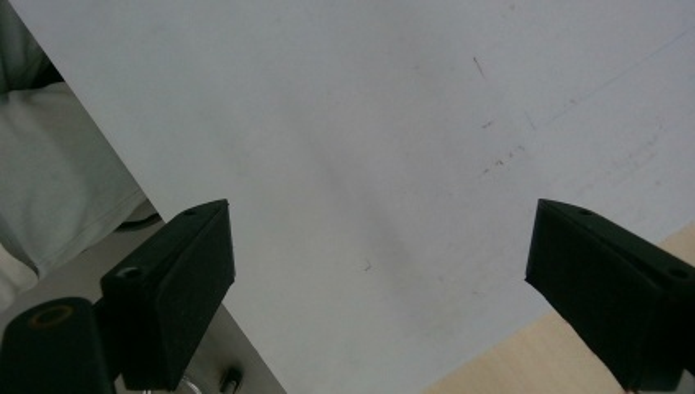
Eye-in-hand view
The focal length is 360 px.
What's the camera depth reading for the spot at x=594, y=123 (centimetres)? Digits only.
24.7
Give me the range from the camera to the spot at x=482, y=160. Report lengths in centimetres. Digits only.
24.6
Find the depth of the spot at x=645, y=222. Report lengths in centimetres. Digits only.
25.6
